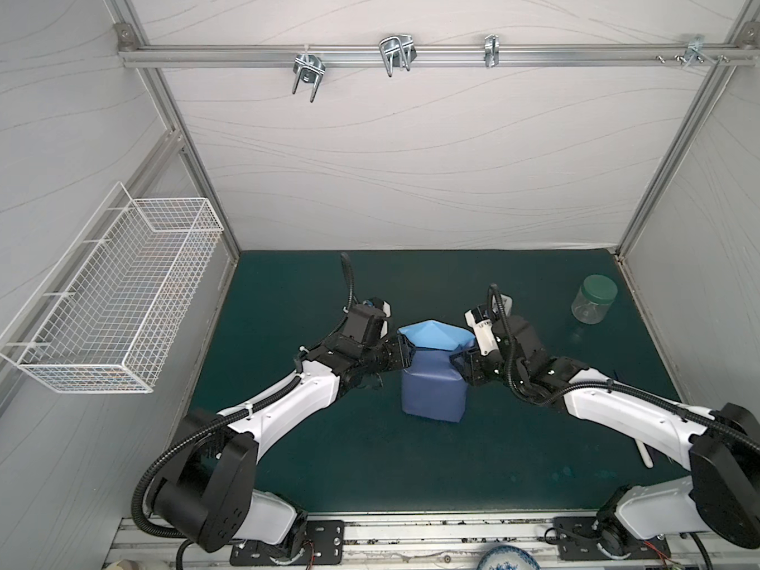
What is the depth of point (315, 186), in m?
1.102
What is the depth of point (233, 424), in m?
0.460
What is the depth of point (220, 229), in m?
0.828
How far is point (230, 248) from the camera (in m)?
1.229
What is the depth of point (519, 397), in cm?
65.5
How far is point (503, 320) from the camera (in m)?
0.642
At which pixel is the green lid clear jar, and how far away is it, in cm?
(592, 303), 102.7 cm
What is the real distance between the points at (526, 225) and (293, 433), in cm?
91.8
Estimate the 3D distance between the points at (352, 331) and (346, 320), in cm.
2.3
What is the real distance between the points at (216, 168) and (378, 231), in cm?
46.7
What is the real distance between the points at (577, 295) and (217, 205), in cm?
99.4
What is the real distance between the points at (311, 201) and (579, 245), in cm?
82.3
